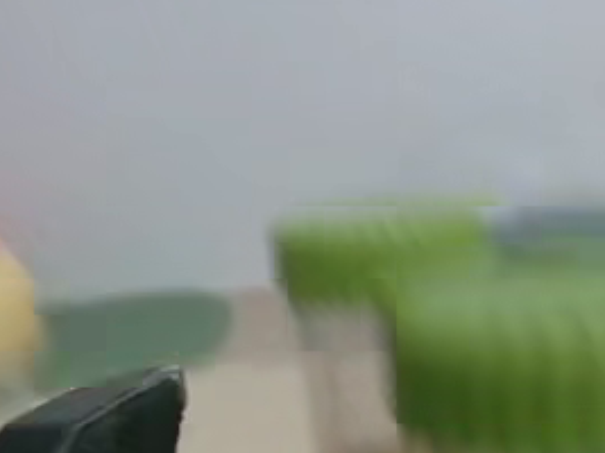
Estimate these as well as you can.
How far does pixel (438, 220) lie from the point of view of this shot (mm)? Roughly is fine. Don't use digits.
One hundred thirty-eight millimetres.

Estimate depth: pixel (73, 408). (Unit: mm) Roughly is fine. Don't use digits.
Eighty-two millimetres.

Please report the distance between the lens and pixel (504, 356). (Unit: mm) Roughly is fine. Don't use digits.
Seventy-five millimetres.

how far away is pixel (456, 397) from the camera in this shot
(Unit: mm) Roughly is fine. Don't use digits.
Seventy-nine millimetres.

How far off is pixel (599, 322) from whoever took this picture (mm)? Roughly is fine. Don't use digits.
Seventy-three millimetres.

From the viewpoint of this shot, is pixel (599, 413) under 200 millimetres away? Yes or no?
Yes.

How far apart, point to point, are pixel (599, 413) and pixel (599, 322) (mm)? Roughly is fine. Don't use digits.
Eight millimetres.

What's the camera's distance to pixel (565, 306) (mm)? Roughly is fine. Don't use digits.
Seventy-eight millimetres.

